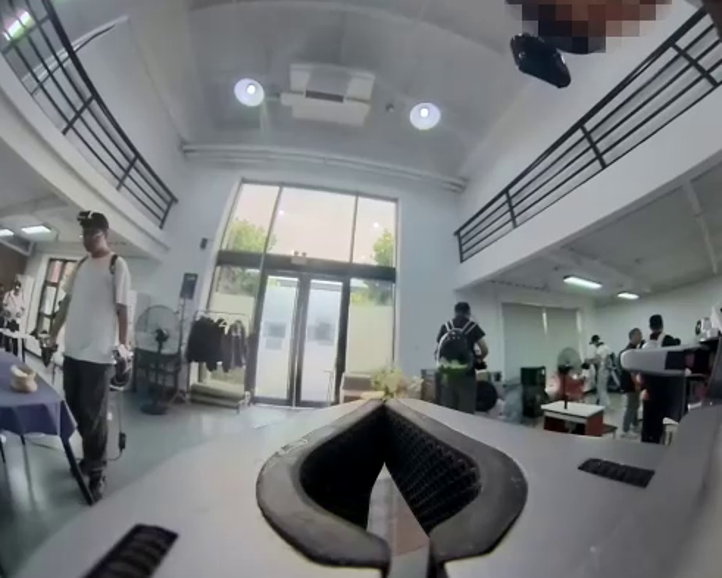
Query: Of pixel (493, 374) and pixel (496, 283), which is a longer way from the camera?
Result: pixel (496, 283)
Query: How far apart, point to point, are pixel (493, 374) and pixel (280, 380)? [metres] Number only.
Result: 3.80
Query: Pixel (203, 439) and pixel (384, 344): which one is nearer to the camera?
Result: pixel (203, 439)
Query: Distance of pixel (280, 380) from the lens? [metres] Number only.
Result: 3.47
Query: How far off is pixel (530, 408) from whoever took this picture? [metres] Number only.
Result: 3.17
Query: From this vantage point, how far off is pixel (291, 387)? [metres] Number only.
Result: 3.46
